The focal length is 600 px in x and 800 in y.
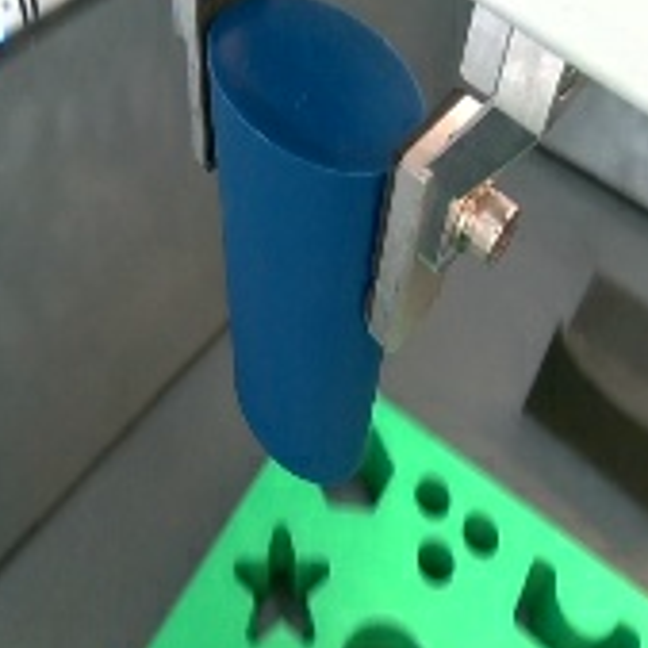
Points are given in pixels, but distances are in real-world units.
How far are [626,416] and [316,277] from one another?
347 millimetres

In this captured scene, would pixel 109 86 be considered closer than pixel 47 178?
No

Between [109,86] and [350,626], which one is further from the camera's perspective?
[109,86]

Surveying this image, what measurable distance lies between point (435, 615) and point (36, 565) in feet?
0.851

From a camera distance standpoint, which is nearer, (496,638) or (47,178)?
(496,638)

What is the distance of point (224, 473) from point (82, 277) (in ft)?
0.482

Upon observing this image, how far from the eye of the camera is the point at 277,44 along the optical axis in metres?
0.136

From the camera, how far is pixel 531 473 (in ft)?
1.468

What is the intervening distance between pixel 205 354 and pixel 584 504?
0.293 meters

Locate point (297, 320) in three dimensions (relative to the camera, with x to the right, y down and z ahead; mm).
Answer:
(-7, -1, 144)

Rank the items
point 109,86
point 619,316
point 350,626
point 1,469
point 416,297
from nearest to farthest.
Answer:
point 416,297
point 350,626
point 1,469
point 109,86
point 619,316

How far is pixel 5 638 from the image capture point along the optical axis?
361 millimetres

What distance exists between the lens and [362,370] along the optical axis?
0.160 meters

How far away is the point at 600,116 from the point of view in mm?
601

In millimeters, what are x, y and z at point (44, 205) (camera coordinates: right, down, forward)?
(-195, -62, 402)

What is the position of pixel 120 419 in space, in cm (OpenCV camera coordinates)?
(-15.1, 5.3, 43.4)

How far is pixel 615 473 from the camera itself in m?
0.443

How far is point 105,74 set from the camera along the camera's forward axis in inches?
16.94

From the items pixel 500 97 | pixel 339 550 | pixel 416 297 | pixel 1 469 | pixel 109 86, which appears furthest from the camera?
pixel 109 86

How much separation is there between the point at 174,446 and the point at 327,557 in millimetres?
145

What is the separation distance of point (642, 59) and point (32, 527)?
42.2 cm

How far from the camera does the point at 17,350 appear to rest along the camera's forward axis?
389 millimetres

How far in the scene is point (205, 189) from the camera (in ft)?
1.570
